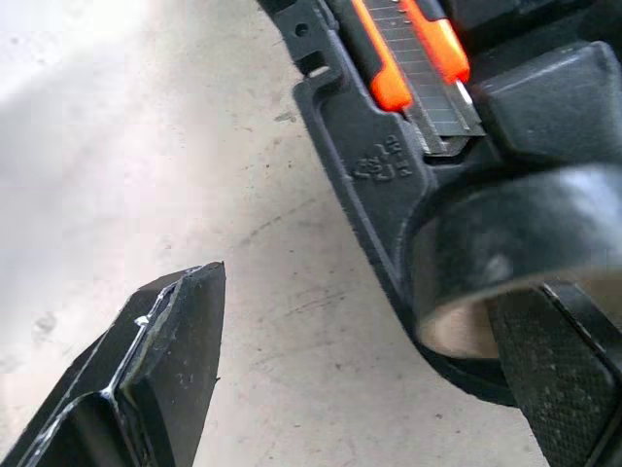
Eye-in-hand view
Q: Tell me the distance from the viewpoint to the spot at x=464, y=99.
A: 11.1 cm
B: 4.8 cm
C: 7.3 cm
D: 16.8 cm
A: A: 11.1 cm
Q: the spot at x=377, y=207 vs the spot at x=120, y=73, which is further away
A: the spot at x=377, y=207
B: the spot at x=120, y=73
A: B: the spot at x=120, y=73
Q: What's the camera depth reading for the spot at x=210, y=41?
A: 27.4 cm
B: 10.1 cm
C: 45.1 cm
D: 16.7 cm
A: D: 16.7 cm
Q: I need to know if the spot at x=200, y=419 is closer than 4 cm to the camera.
A: No
B: Yes
A: A: No
Q: which one is more distant the spot at x=515, y=373 or the spot at x=37, y=24
A: the spot at x=37, y=24
B: the spot at x=515, y=373
A: A: the spot at x=37, y=24
Q: How far off is the spot at x=120, y=73 from the spot at x=37, y=24?
A: 2.0 cm
B: 1.1 cm
C: 3.6 cm
D: 6.6 cm
A: D: 6.6 cm
